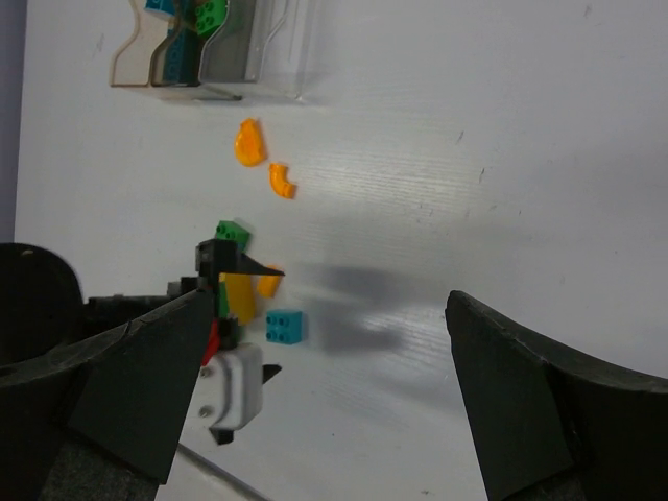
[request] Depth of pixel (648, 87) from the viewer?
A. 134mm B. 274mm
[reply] B.
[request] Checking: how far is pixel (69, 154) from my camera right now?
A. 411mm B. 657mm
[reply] B.
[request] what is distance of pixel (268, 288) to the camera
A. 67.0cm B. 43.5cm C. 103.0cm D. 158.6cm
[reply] B.
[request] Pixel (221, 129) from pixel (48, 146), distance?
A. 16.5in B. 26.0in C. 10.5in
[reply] A.
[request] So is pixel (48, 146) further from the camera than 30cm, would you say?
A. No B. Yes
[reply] B.
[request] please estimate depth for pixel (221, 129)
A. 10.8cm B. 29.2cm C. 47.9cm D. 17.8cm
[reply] C.
